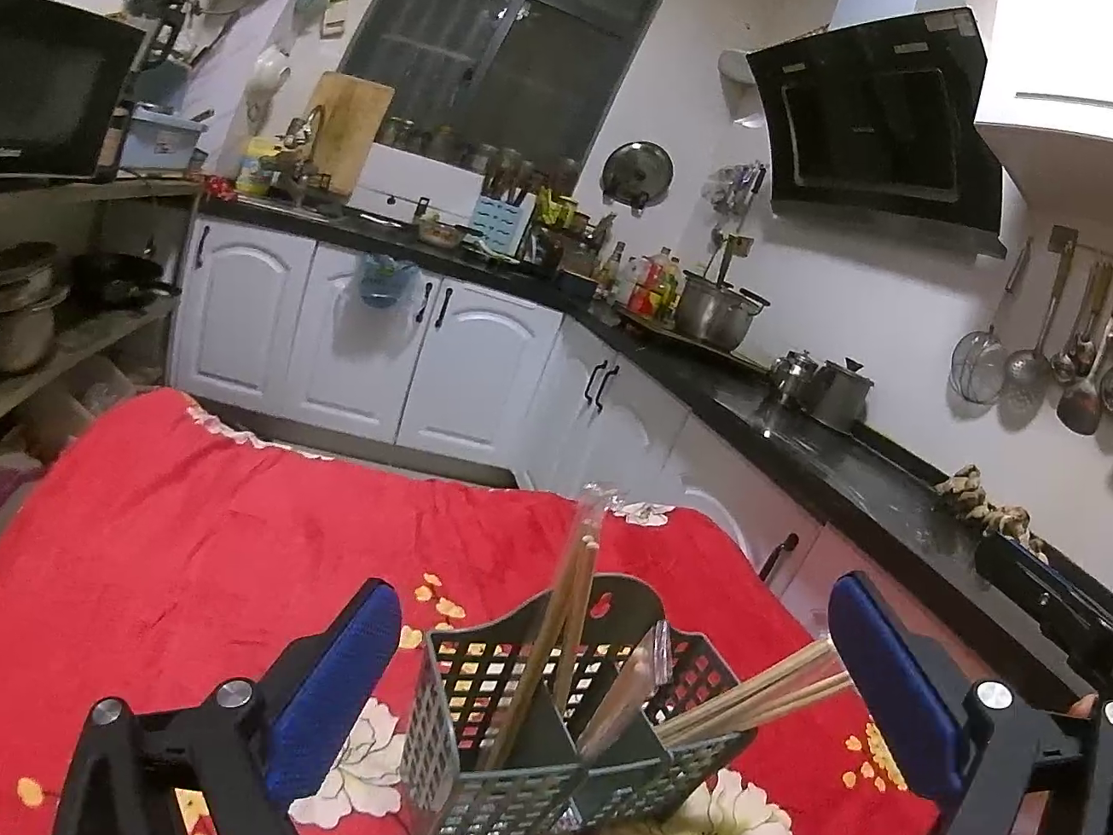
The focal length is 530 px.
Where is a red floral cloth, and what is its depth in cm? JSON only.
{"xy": [174, 547], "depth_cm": 30.0}
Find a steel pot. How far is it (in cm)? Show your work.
Pixel: (715, 313)
Endpoints: (679, 302), (749, 325)
Apparent size = √((749 − 679)² + (325 − 302)²) = 74 px
True size ≈ 20.9 cm
Distance = focal length × true size / apparent size = 530 × 20.9 / 74 = 149.7 cm
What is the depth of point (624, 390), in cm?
122.6
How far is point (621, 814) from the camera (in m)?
0.262
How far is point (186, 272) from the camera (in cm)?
114.3
